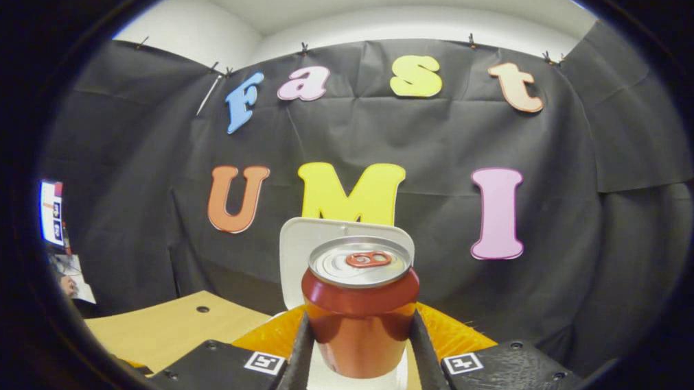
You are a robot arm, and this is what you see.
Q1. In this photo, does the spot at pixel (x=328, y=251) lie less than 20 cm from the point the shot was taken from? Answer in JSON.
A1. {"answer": true}

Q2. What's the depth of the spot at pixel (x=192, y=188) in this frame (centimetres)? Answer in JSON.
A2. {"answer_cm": 84.4}

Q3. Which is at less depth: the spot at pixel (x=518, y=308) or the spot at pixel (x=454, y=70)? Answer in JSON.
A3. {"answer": "spot at pixel (x=518, y=308)"}

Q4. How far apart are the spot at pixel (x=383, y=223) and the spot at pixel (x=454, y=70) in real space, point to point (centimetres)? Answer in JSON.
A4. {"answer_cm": 69.9}

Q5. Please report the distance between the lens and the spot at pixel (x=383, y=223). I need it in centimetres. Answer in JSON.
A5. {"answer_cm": 62.9}

